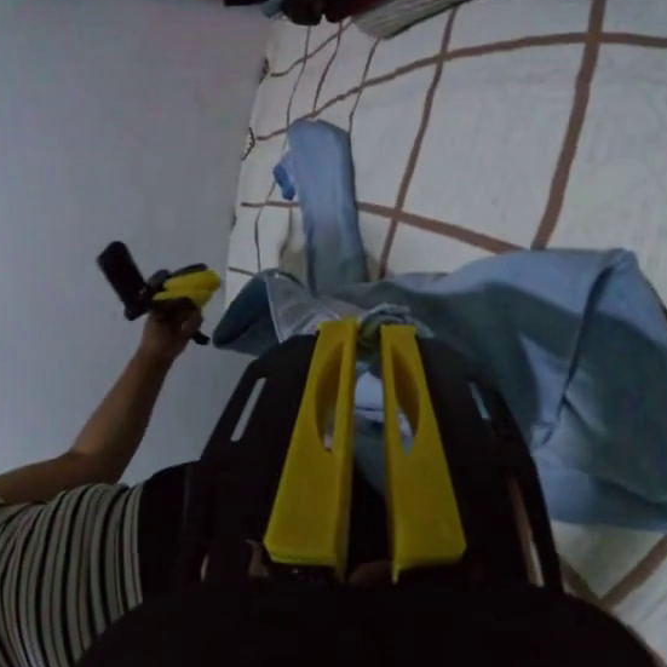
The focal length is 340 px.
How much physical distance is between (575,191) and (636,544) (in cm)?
30.6

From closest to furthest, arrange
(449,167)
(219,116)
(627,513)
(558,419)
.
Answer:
(627,513), (558,419), (449,167), (219,116)

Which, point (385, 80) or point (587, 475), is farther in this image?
point (385, 80)

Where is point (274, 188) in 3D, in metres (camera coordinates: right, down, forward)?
(-0.172, -0.406, 0.917)

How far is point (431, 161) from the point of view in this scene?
385 mm

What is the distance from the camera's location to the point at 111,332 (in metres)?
1.174

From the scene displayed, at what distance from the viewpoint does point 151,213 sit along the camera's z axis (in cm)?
110.3

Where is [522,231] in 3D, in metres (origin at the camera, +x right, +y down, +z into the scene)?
(0.172, -0.099, 0.280)

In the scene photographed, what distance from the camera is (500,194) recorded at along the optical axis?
29.9 centimetres

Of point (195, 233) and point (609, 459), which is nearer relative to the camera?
point (609, 459)

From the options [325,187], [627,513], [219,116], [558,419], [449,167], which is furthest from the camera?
[219,116]

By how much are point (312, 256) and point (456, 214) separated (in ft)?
1.168

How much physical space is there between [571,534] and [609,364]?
0.164 meters

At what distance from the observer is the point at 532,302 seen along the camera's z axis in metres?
0.256

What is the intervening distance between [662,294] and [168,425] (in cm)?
161.9

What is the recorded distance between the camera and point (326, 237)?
0.605 metres

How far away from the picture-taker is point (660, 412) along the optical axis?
0.537 feet

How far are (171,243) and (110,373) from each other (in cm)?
55.6

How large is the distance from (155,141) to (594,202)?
1.259m

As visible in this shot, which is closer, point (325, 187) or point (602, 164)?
point (602, 164)

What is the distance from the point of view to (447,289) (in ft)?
1.103

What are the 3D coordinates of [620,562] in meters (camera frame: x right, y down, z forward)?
(0.239, 0.189, 0.177)

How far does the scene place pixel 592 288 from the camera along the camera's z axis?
0.210 meters
